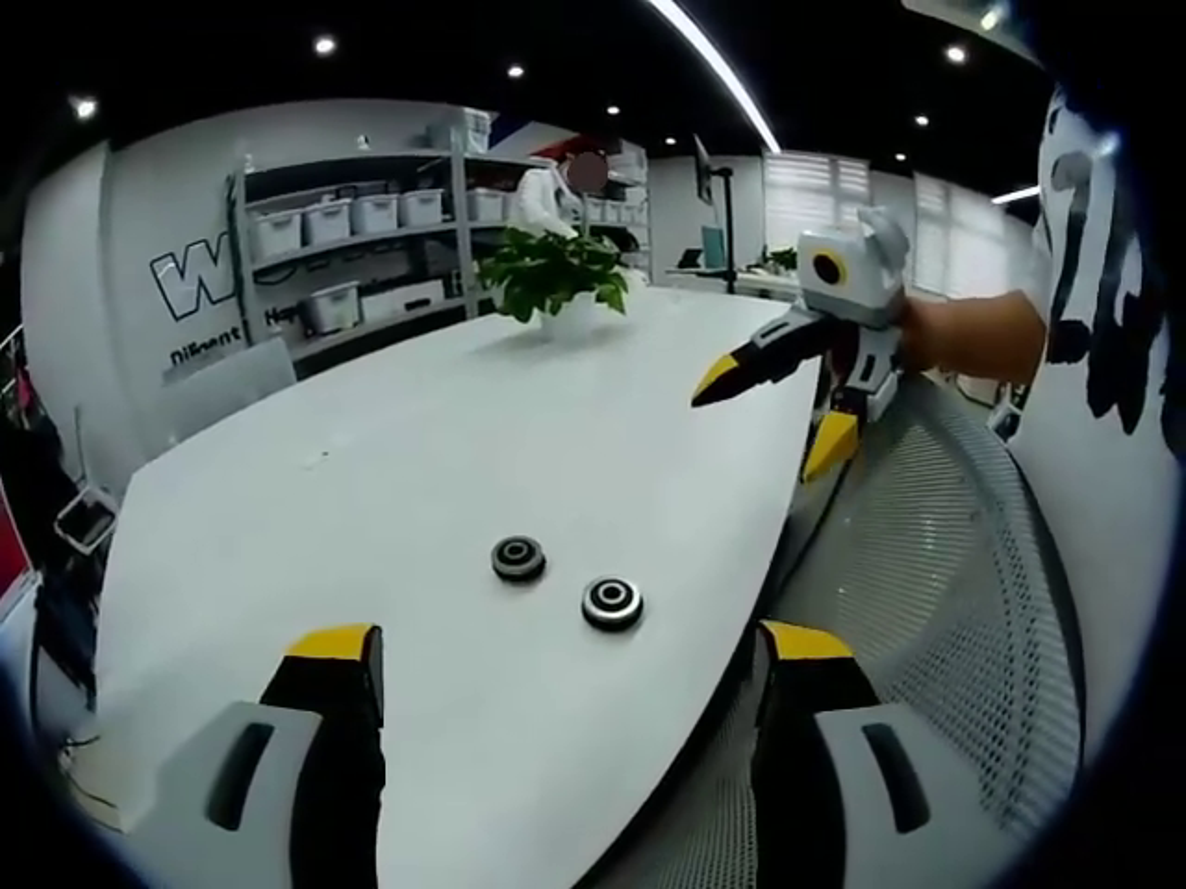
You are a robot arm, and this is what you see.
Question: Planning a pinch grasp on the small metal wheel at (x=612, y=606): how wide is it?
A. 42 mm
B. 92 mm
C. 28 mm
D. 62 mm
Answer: A

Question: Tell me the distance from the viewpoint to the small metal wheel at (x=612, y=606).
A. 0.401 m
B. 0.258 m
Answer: B

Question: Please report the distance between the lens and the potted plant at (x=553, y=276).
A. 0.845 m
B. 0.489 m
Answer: A

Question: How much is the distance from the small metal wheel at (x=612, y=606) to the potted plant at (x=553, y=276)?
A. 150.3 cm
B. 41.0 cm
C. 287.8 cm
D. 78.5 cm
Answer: D

